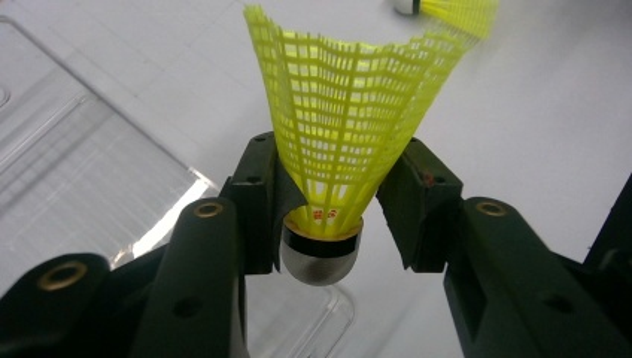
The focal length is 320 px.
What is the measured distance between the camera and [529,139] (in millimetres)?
256

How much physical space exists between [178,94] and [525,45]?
296 mm

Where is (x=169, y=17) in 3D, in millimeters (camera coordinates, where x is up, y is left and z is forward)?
(139, 126, 275)

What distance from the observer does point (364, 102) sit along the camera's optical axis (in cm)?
7.2

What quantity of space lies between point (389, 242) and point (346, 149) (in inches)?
6.57

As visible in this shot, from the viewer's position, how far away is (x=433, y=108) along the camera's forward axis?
0.260 meters

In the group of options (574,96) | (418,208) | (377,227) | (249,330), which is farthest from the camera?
(574,96)

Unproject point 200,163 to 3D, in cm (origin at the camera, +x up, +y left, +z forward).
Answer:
(1.2, 8.7, 24.3)

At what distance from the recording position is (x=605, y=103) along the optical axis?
26.5 centimetres

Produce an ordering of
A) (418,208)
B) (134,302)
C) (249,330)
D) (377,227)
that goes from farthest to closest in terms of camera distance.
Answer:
(377,227) → (249,330) → (418,208) → (134,302)

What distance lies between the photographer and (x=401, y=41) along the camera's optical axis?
0.903 feet

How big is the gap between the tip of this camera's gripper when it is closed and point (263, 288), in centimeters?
14.5

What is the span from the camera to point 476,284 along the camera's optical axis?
0.234 ft

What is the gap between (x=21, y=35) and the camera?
0.875 ft

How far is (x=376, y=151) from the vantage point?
81 mm

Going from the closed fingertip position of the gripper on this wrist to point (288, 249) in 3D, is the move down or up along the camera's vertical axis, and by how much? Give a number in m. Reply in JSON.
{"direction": "down", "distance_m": 0.027}

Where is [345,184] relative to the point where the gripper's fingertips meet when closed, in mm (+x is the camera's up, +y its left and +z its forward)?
(-6, -3, -21)

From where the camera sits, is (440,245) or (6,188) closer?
(440,245)

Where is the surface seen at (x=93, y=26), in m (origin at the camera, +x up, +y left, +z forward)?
(0.129, 0.189, 0.271)

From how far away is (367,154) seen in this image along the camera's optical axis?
0.081 metres

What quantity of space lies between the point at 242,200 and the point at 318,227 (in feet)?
0.084

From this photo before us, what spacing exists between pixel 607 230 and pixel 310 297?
0.225m

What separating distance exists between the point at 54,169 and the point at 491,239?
0.290 m

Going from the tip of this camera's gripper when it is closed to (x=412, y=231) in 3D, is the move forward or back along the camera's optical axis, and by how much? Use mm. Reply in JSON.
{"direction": "back", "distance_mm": 20}

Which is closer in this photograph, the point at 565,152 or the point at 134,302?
the point at 134,302

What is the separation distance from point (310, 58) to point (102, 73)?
26.4 cm
